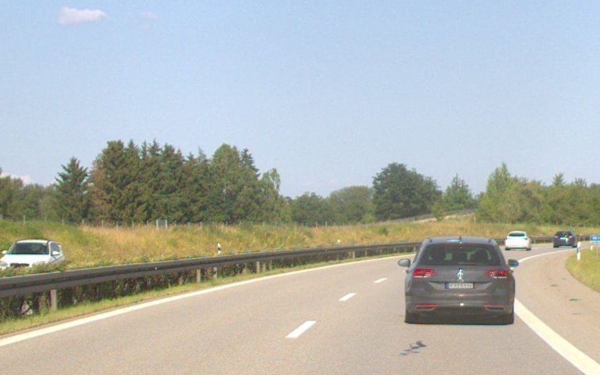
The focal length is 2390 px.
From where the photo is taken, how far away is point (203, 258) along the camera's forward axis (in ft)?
201

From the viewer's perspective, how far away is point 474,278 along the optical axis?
3649 cm

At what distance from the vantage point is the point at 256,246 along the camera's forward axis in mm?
75596

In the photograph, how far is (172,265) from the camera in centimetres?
5645
